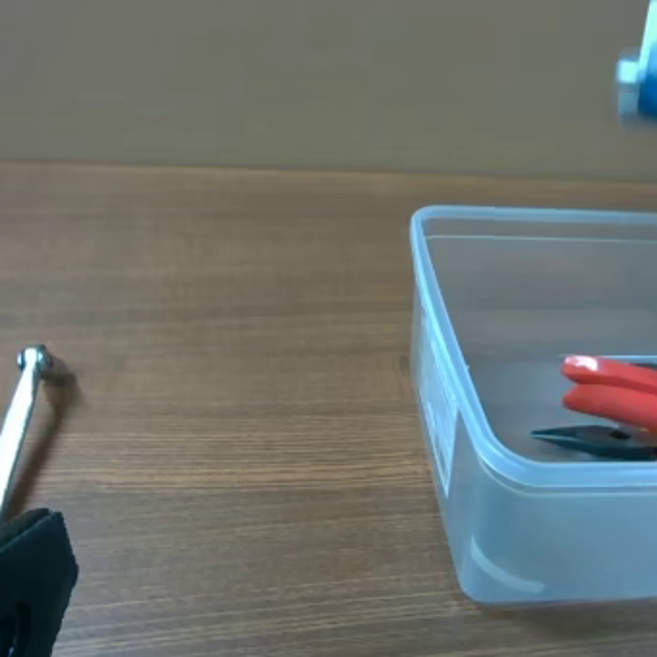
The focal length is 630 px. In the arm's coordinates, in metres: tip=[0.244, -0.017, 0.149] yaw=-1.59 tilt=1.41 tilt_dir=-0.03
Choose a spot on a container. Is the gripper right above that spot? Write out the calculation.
Container: pixel (549, 285)
Where the gripper would land: below the image
Gap right in the image ≈ 0.111 m
Gap up in the image ≈ 0.248 m
Image right, in the arm's axes = (cos(yaw), sin(yaw)) = (cos(-1.59), sin(-1.59)) = (-0.019, -1.000)
Image up, in the arm's axes = (-sin(yaw), cos(yaw)) = (1.000, -0.019)
Move = gap right × image right + gap up × image up = 0.111 × (-0.019, -1.000) + 0.248 × (1.000, -0.019) = (0.246, -0.116) m
Goal = tip + move = (0.244, -0.017) + (0.246, -0.116) = (0.490, -0.133) m
Distance to move = √(0.246² + (-0.116)²) = 0.272 m
Lined up (within 0.02 m)? 0.272 ≥ 0.02, so no
